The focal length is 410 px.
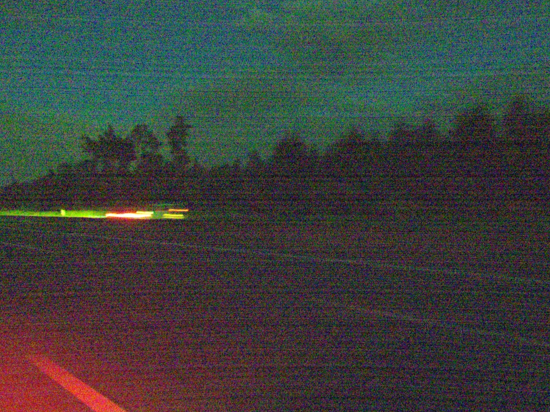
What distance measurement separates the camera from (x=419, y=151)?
2079 inches

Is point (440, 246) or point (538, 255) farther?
point (440, 246)

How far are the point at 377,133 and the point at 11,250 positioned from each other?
53717 mm

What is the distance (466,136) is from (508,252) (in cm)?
4863

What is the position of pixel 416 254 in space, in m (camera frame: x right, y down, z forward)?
(3.54, 1.19, 10.17)

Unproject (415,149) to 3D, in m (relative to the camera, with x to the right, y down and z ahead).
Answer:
(18.57, -7.28, 53.66)

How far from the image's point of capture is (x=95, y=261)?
11731mm

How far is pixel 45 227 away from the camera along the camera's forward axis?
96.1 feet

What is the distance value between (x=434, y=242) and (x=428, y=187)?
44.4 meters

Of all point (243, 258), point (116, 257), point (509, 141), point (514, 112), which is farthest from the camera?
point (514, 112)

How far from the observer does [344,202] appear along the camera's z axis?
149 ft

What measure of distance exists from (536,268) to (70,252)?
13422 mm

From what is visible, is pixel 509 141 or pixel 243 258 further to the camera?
pixel 509 141

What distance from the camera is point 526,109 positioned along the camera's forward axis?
5111cm

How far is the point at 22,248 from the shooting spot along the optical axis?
15714 millimetres

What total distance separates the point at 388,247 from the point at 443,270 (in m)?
2.38

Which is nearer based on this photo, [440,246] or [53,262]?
[440,246]

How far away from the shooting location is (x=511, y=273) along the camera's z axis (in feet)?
26.3

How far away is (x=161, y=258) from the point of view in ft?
39.0

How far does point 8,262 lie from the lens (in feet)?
38.9

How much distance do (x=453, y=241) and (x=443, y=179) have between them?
4301 cm

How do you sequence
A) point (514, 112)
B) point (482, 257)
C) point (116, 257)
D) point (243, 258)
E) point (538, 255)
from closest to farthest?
point (538, 255) < point (482, 257) < point (243, 258) < point (116, 257) < point (514, 112)

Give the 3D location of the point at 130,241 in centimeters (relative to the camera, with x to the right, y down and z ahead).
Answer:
(-615, 146, 1824)
